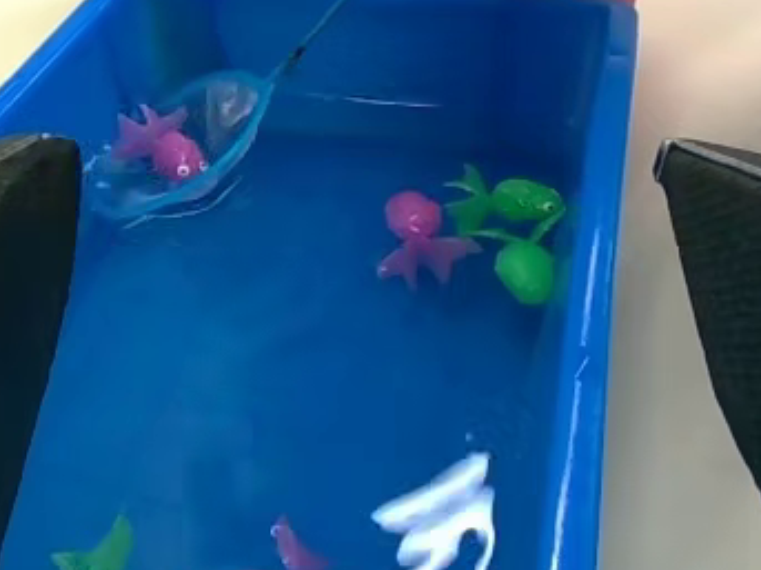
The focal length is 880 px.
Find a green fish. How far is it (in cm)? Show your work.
Location: (518, 200)
Edge pixels: (450, 202), (556, 190)
Size in the image = √((556 - 450)² + (202 - 190)²) = 107 px
Physical size ≈ 3.5 cm
Depth = focal length · physical size / size in the image = 880 · 3.5 / 107 = 28.8 cm
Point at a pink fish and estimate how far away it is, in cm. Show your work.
Location: (415, 220)
Edge pixels: (383, 276), (440, 219)
Size in the image = √((440 - 383)² + (276 - 219)²) = 81 px
Physical size ≈ 2.7 cm
Depth = focal length · physical size / size in the image = 880 · 2.7 / 81 = 29.3 cm
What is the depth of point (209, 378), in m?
0.258
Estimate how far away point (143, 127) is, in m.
0.325
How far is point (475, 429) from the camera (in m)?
0.235
